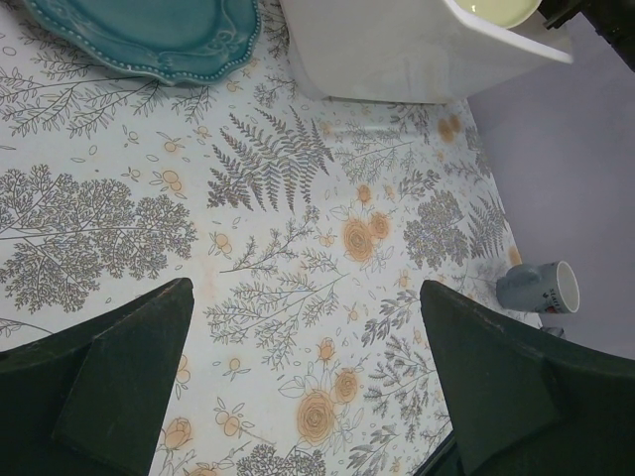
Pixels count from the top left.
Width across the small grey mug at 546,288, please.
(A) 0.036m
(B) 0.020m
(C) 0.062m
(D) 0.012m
C
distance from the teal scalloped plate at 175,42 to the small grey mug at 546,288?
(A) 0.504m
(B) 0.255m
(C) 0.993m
A
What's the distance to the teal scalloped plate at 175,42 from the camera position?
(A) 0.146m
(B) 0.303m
B
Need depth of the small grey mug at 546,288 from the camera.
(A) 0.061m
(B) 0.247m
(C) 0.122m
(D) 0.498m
D
